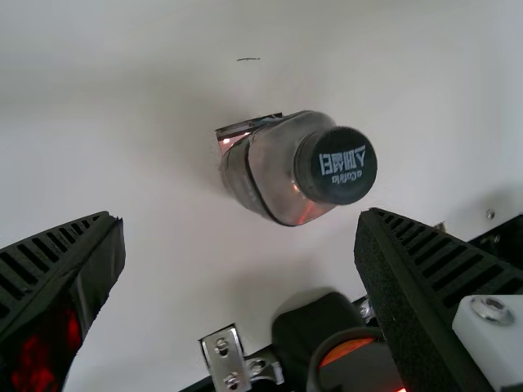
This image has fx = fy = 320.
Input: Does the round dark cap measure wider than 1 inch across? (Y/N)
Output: Y
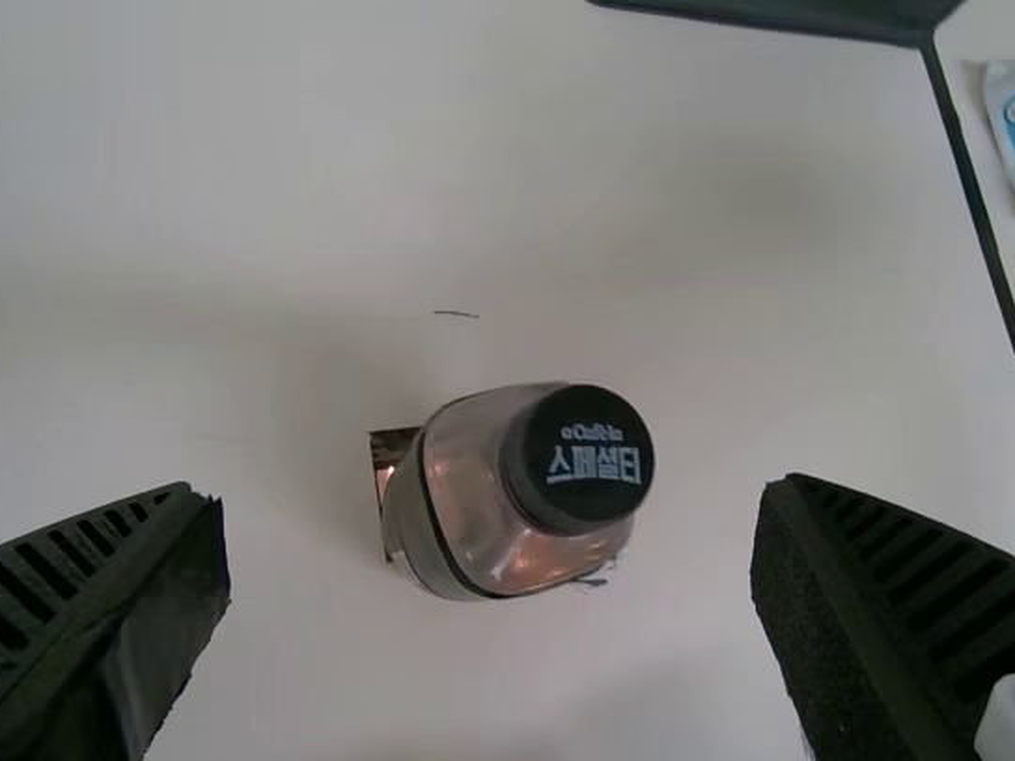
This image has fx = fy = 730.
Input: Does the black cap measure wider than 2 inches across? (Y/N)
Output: N
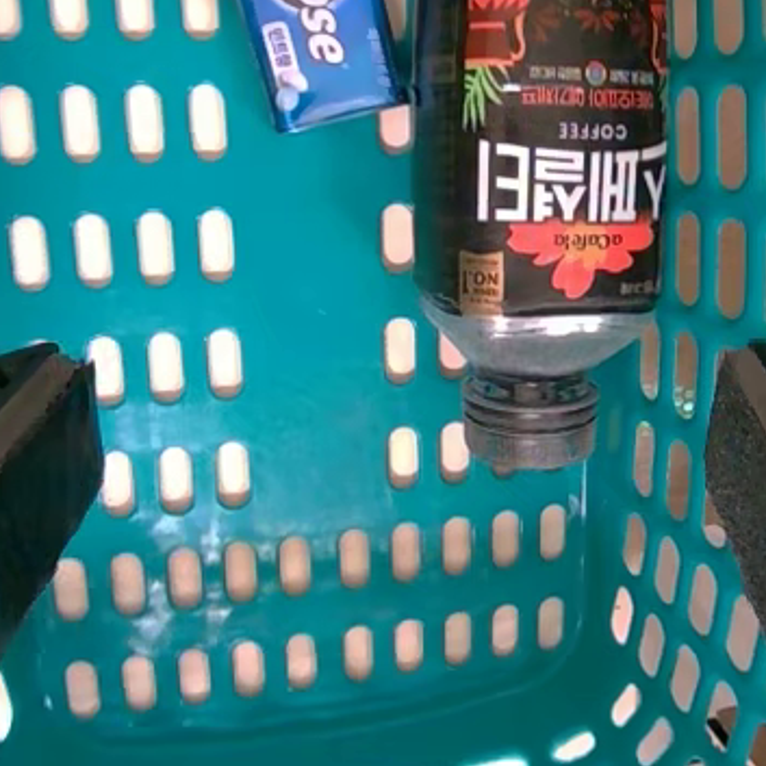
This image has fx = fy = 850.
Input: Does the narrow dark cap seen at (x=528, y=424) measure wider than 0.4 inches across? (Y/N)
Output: Y
